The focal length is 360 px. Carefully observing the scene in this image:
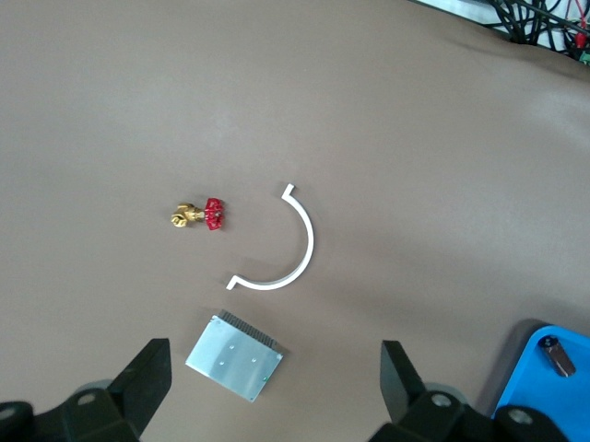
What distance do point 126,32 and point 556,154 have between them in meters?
0.71

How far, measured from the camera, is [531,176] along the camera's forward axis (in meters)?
0.57

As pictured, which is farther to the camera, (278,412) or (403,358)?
(278,412)

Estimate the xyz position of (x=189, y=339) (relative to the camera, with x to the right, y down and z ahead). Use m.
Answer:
(-0.187, 0.198, 0.614)

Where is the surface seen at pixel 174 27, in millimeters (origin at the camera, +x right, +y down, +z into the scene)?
(-193, -310, 555)

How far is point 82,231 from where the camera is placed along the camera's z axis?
0.60 meters

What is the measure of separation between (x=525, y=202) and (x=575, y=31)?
10.27 inches

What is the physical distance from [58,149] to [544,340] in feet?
2.82

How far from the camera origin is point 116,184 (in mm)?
586

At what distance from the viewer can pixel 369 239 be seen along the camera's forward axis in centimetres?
58.7

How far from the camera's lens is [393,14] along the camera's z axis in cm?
54.6

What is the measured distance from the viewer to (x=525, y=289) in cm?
59.0

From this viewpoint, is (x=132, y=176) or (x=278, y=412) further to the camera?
(x=278, y=412)

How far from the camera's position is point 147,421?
0.416 feet

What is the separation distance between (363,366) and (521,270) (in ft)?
1.01

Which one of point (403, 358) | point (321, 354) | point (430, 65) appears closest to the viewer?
point (403, 358)

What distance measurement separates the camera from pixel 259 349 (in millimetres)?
576

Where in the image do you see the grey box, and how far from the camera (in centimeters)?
(234,358), 57.9 centimeters
